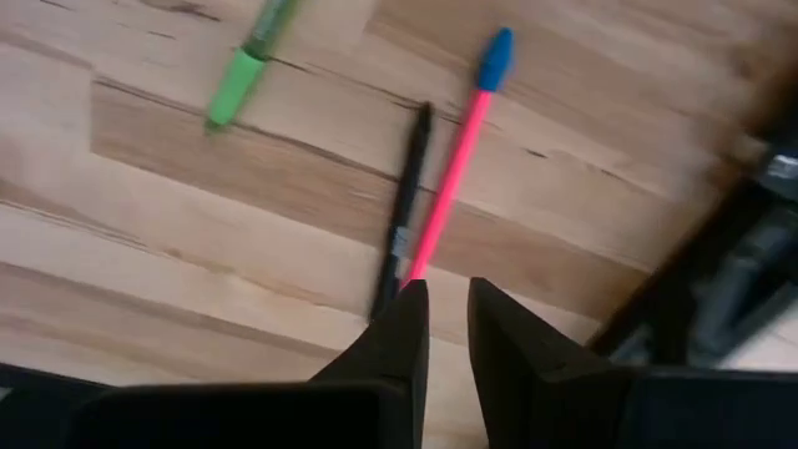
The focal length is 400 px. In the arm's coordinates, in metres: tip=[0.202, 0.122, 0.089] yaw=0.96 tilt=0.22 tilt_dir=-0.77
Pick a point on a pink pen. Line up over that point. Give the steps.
Pink pen: pixel (455, 168)
Spot straight below the gripper: (436, 145)
Offset right in the picture ≈ 0.010 m
Offset up in the picture ≈ -0.010 m
Picture right, in the arm's axes = (cos(yaw), sin(yaw)) = (cos(0.96), sin(0.96)) = (0.574, 0.819)
Picture up, in the arm's axes = (-sin(yaw), cos(yaw)) = (-0.819, 0.574)
Move = offset right · picture right + offset up · picture up = 0.010 · (0.574, 0.819) + (-0.010) · (-0.819, 0.574) = (0.014, 0.002) m
Goal = tip + move = (0.202, 0.122) + (0.014, 0.002) = (0.216, 0.124) m
Distance to move = √(0.014² + 0.002²) = 0.014 m
Already lined up (within 0.02 m)? 0.014 < 0.02, so yes
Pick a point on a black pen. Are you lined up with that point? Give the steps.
Black pen: pixel (405, 205)
Spot straight below the gripper: (436, 145)
Offset right in the picture ≈ -0.015 m
Offset up in the picture ≈ -0.031 m
Picture right, in the arm's axes = (cos(yaw), sin(yaw)) = (cos(0.96), sin(0.96)) = (0.574, 0.819)
Picture up, in the arm's axes = (-sin(yaw), cos(yaw)) = (-0.819, 0.574)
Move = offset right · picture right + offset up · picture up = -0.015 · (0.574, 0.819) + (-0.031) · (-0.819, 0.574) = (0.017, -0.030) m
Goal = tip + move = (0.202, 0.122) + (0.017, -0.030) = (0.219, 0.092) m
Distance to move = √(0.017² + (-0.030)²) = 0.034 m
Lined up (within 0.02 m)? 0.034 ≥ 0.02, so no
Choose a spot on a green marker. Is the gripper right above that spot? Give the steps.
Green marker: pixel (243, 69)
Spot straight below the gripper: (436, 145)
Offset right in the picture ≈ -0.084 m
Offset up in the picture ≈ 0.038 m
Picture right, in the arm's axes = (cos(yaw), sin(yaw)) = (cos(0.96), sin(0.96)) = (0.574, 0.819)
Picture up, in the arm's axes = (-sin(yaw), cos(yaw)) = (-0.819, 0.574)
Move = offset right · picture right + offset up · picture up = -0.084 · (0.574, 0.819) + 0.038 · (-0.819, 0.574) = (-0.079, -0.047) m
Goal = tip + move = (0.202, 0.122) + (-0.079, -0.047) = (0.123, 0.075) m
Distance to move = √((-0.079)² + (-0.047)²) = 0.092 m
Lined up (within 0.02 m)? 0.092 ≥ 0.02, so no
